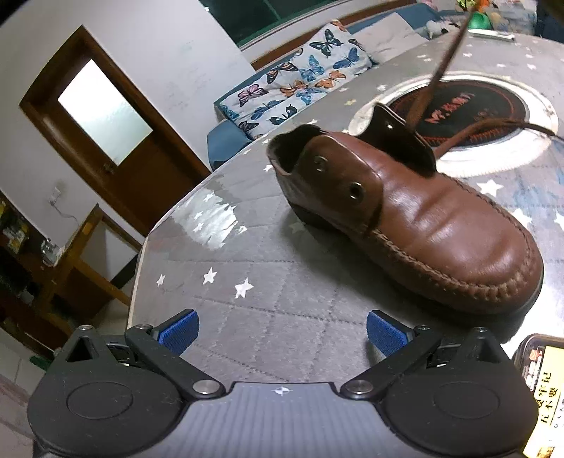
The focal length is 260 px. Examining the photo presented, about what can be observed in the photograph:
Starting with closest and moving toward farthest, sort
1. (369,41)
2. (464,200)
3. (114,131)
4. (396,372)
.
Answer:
(396,372), (464,200), (369,41), (114,131)

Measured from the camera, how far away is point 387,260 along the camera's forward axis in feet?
0.47

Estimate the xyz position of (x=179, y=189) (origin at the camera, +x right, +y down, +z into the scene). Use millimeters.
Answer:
(-948, -533, 2224)

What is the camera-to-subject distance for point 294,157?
254 millimetres

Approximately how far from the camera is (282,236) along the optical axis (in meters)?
0.28

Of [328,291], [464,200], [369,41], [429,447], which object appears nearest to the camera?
[429,447]

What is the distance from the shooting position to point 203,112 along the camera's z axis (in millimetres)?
1734

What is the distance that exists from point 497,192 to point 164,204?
8.161ft

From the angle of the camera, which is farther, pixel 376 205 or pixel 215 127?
pixel 215 127

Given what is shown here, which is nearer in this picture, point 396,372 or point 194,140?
point 396,372

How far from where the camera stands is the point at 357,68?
1.51 meters

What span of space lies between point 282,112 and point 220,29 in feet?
2.92

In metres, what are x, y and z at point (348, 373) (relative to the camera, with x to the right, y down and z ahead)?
(0.042, 0.081, 0.153)

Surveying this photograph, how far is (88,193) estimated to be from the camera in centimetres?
175.1

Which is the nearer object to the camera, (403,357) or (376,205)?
(403,357)

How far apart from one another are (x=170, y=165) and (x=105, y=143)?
0.68 meters

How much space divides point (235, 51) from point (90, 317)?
3.05 m

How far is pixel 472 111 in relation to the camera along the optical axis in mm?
238

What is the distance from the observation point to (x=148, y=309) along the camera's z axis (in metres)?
0.35

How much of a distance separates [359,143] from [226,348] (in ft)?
0.65

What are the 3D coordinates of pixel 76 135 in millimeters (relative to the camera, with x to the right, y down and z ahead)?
(-1814, -987, 1605)

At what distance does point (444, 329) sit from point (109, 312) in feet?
9.04

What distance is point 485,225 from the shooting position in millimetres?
113
